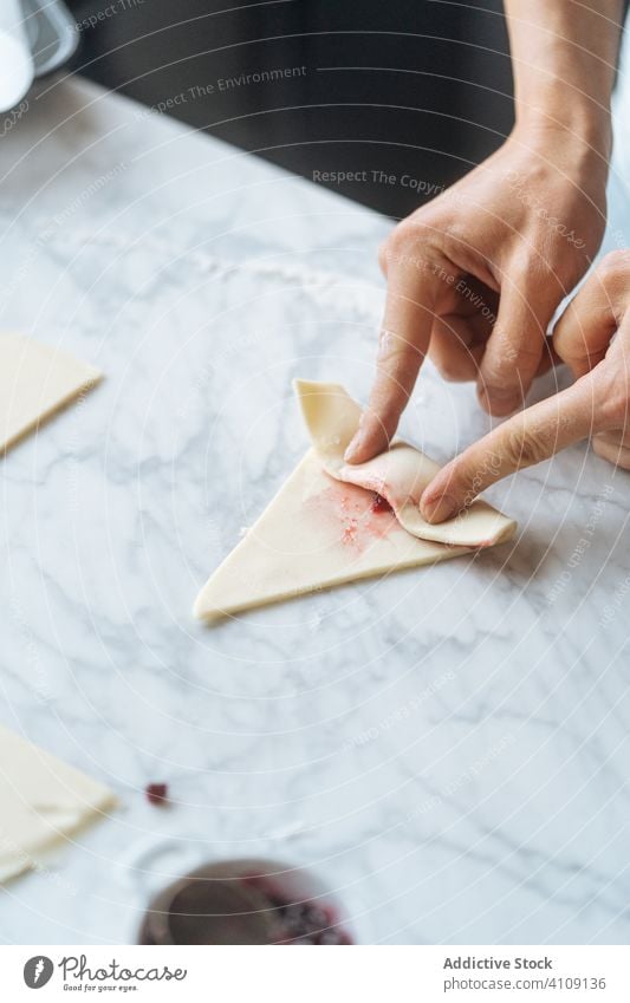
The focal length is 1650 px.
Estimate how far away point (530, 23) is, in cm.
74.2
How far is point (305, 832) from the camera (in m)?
0.62
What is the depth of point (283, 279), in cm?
78.2
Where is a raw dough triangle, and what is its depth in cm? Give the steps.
Location: (333, 523)
Edges: (196, 599), (485, 505)
Span in pixels = √((485 − 196)² + (599 − 505)²) = 304 px
True span ≈ 12.5 cm
Distance = focal length × true span ÷ span in pixels = 1650 × 12.5 ÷ 304 = 67.8 cm
